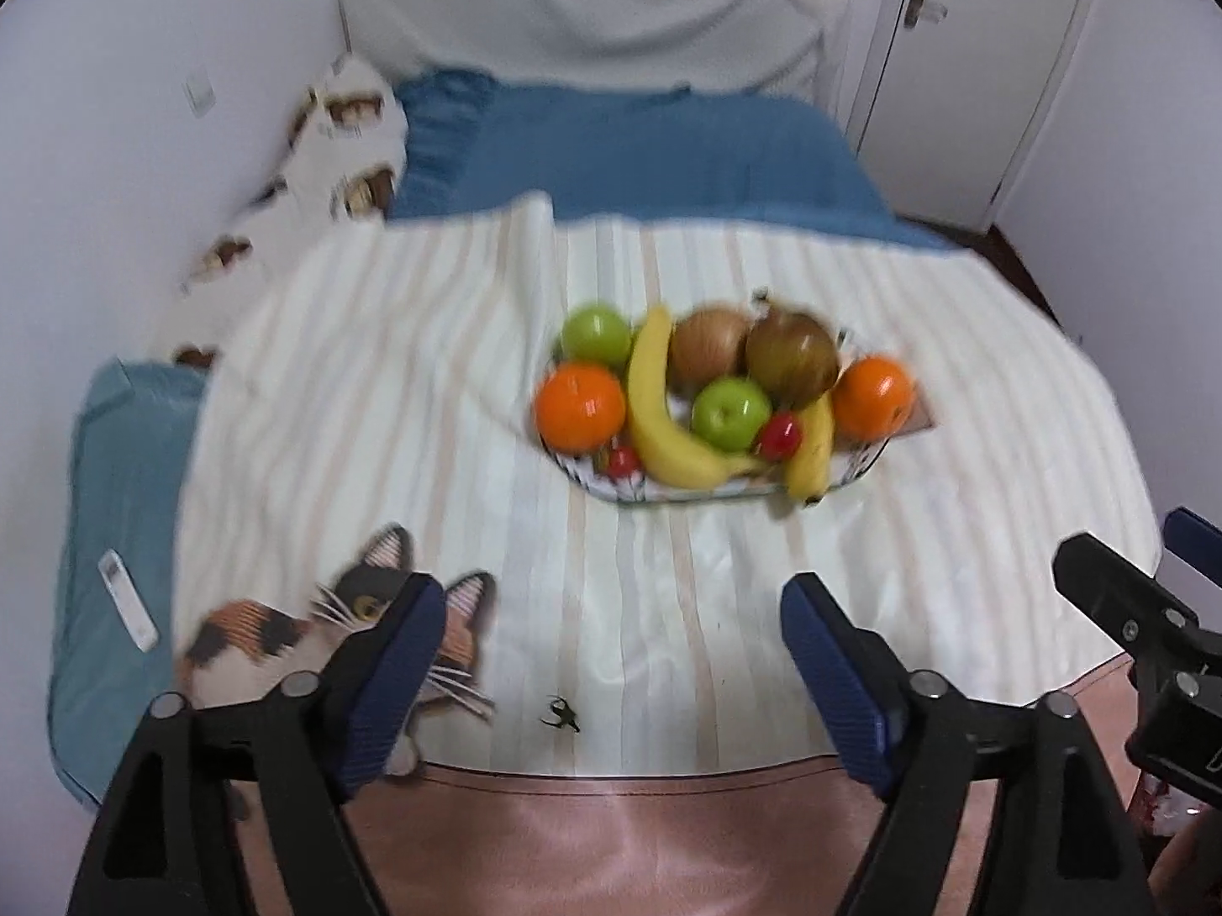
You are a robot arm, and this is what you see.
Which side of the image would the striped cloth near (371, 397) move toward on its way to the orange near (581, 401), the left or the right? right
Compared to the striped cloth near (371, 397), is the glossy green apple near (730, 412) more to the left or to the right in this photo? right
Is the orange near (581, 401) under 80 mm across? yes
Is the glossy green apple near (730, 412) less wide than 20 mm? no
